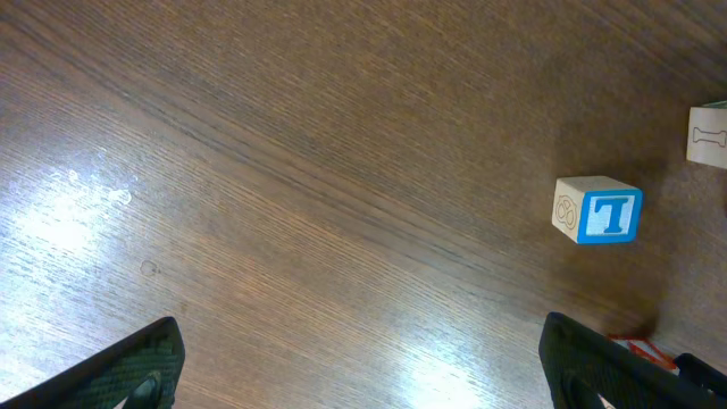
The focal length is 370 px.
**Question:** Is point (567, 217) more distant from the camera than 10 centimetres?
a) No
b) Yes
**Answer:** b) Yes

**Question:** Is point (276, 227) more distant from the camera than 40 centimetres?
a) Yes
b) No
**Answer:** b) No

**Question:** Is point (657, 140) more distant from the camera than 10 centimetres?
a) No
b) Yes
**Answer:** b) Yes

